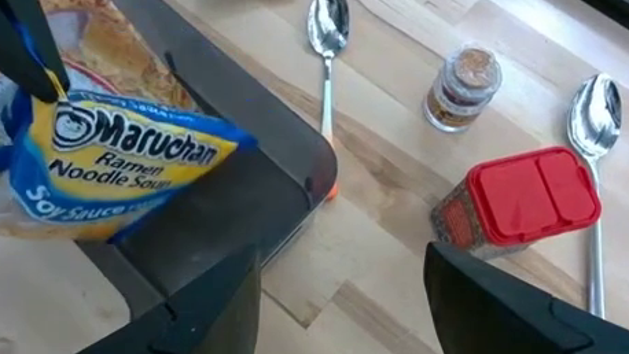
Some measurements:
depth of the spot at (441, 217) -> Looks like 304 millimetres.
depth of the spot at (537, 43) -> Looks like 375 millimetres.
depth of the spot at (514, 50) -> Looks like 372 millimetres.
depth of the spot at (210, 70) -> Looks like 315 millimetres.
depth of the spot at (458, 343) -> Looks like 88 millimetres.
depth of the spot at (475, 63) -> Looks like 298 millimetres.
